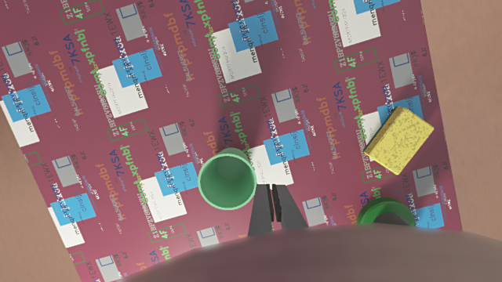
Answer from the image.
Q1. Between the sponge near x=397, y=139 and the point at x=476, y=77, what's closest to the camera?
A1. sponge near x=397, y=139

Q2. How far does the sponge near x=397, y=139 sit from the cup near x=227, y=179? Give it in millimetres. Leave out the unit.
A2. 267

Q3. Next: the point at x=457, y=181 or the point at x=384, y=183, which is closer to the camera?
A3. point at x=384, y=183

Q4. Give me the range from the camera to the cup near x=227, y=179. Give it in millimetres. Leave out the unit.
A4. 498

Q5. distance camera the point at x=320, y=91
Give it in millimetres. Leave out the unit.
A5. 476

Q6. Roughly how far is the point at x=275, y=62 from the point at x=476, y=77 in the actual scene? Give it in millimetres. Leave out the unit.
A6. 1005

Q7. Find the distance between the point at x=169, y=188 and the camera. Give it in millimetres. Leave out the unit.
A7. 508

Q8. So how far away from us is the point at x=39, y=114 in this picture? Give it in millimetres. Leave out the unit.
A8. 485

